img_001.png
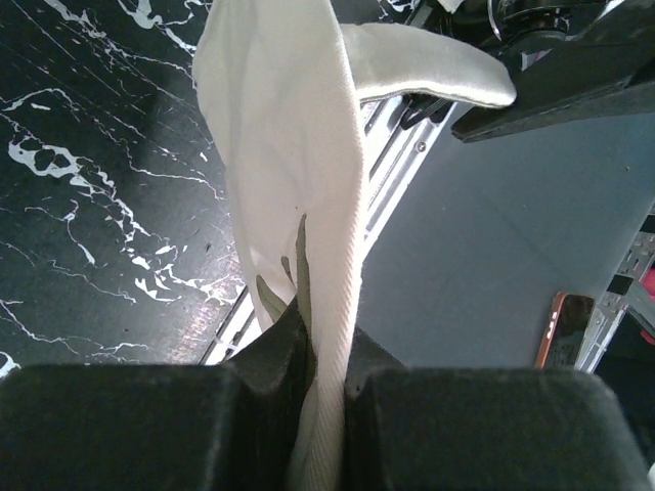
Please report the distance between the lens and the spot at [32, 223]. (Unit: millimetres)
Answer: Somewhere near 287 mm.
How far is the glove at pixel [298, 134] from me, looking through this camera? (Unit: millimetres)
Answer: Around 125 mm.
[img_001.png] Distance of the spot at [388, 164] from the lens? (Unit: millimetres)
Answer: Roughly 407 mm from the viewpoint.
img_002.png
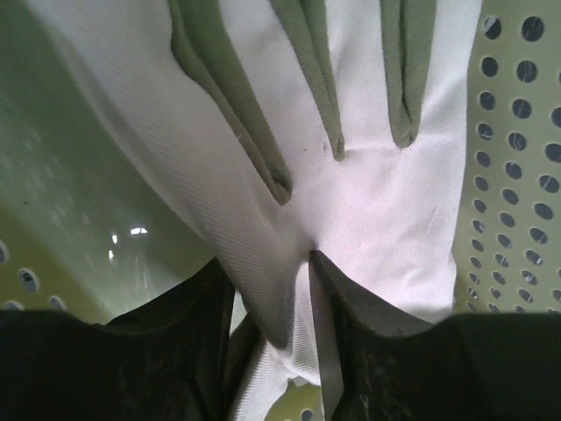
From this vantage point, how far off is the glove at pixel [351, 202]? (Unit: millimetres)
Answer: Its depth is about 151 mm.
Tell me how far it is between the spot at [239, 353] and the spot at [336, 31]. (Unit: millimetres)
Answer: Best guess: 116 mm.
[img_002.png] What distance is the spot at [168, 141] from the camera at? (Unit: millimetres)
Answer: 93 mm or so.
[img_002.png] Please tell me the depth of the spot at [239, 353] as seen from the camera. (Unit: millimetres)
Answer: 128 mm.
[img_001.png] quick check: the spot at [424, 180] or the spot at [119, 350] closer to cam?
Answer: the spot at [119, 350]
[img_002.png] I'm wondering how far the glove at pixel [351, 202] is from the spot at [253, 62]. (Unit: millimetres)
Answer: It comes to 73 mm.
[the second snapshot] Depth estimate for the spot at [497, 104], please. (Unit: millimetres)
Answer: It's about 134 mm away.
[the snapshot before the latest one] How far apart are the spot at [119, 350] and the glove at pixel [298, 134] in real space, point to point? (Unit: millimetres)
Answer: About 287 mm, straight-line.
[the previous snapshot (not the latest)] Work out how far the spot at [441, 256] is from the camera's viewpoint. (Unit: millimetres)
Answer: The camera is 458 mm from the spot at [441, 256].
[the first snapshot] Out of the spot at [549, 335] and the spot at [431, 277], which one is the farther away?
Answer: Farther: the spot at [549, 335]
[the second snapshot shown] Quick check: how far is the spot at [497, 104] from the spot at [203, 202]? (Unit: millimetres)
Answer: About 120 mm, straight-line.
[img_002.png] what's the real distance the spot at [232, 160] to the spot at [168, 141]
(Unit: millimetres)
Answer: Just about 23 mm.
